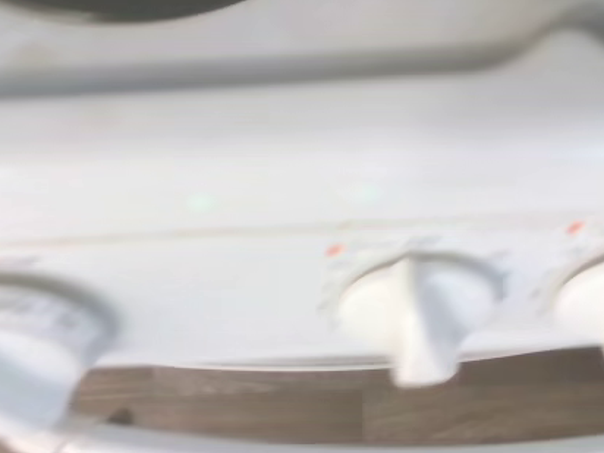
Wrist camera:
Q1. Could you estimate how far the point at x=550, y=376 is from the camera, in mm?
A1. Around 1125 millimetres.

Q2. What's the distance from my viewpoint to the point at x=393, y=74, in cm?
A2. Estimated at 24.0 centimetres.

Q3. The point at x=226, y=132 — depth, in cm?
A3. The point at x=226, y=132 sits about 22.9 centimetres away.

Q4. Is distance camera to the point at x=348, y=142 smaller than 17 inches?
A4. Yes.

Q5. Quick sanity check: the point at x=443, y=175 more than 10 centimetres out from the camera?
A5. Yes.

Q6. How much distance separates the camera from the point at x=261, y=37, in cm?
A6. Depth: 24.2 centimetres.

